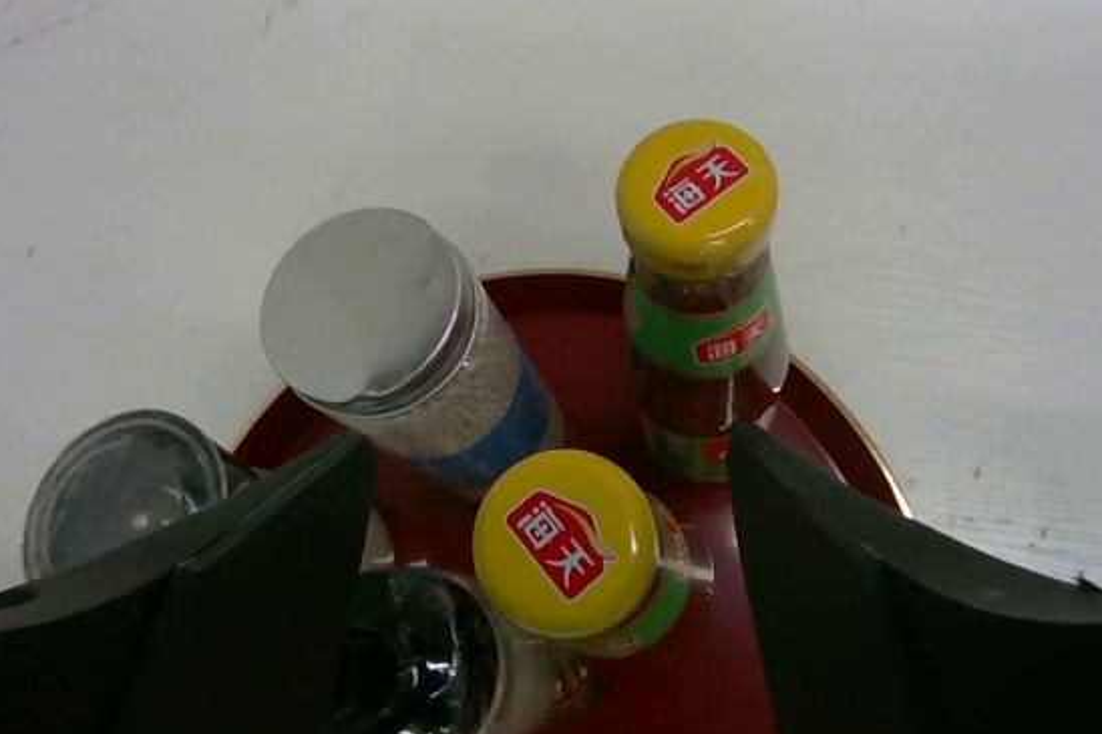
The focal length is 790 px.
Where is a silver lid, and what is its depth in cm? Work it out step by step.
Pixel: (362, 298)
Edge pixels: (288, 382), (438, 233)
Span in the image = √((438 - 288)² + (382 - 233)²) = 211 px
Real span ≈ 5.5 cm
Distance from the camera = focal length × real span / span in the image = 790 × 5.5 / 211 = 20.6 cm
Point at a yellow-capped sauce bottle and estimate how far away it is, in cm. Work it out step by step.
Pixel: (582, 558)
Edge pixels: (520, 626), (640, 491)
Span in the image = √((640 - 520)² + (626 - 491)²) = 181 px
Real span ≈ 3.2 cm
Distance from the camera = focal length × real span / span in the image = 790 × 3.2 / 181 = 14.0 cm
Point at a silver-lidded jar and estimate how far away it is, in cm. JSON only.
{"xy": [385, 332], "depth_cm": 20.4}
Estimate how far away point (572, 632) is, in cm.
13.7
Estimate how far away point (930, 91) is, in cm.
37.9
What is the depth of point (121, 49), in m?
0.479
